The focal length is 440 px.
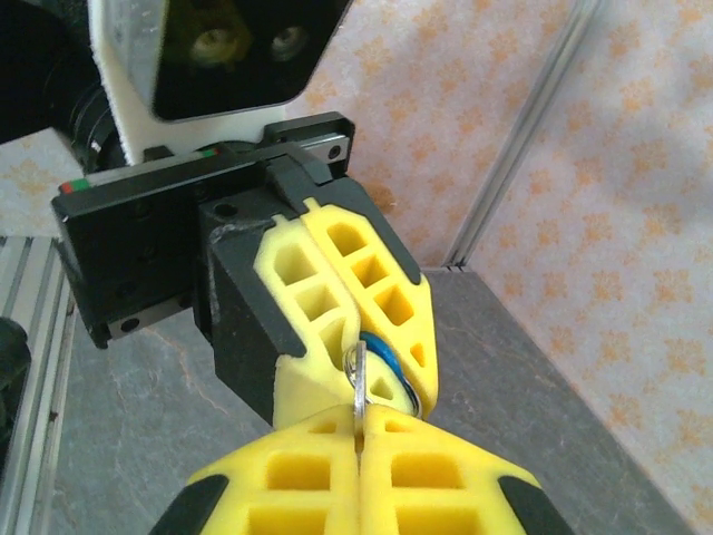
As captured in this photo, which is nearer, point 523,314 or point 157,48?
point 157,48

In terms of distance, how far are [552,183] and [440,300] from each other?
0.940 feet

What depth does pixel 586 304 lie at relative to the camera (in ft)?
2.317

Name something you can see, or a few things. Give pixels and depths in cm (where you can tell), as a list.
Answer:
- thin metal ring [396,386]
- pale metal key [359,392]: 8.3 cm

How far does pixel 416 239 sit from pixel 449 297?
0.153 metres

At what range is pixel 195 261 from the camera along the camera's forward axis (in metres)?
0.132

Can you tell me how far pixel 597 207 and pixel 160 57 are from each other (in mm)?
743

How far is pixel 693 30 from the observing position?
0.576m

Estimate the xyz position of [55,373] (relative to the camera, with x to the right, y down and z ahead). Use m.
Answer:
(-0.336, 0.121, 0.474)

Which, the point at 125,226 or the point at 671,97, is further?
the point at 671,97

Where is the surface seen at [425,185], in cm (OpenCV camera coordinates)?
(12.0, -14.7, 81.9)

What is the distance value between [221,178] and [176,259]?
28 millimetres

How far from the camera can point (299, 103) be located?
63.4 cm

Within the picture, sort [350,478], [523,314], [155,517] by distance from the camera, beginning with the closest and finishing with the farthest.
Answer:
[350,478]
[155,517]
[523,314]

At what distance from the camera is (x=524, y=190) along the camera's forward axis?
0.825 meters

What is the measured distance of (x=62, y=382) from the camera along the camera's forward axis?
1.544ft

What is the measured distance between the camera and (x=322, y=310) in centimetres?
11.8

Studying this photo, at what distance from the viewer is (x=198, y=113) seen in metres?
0.100
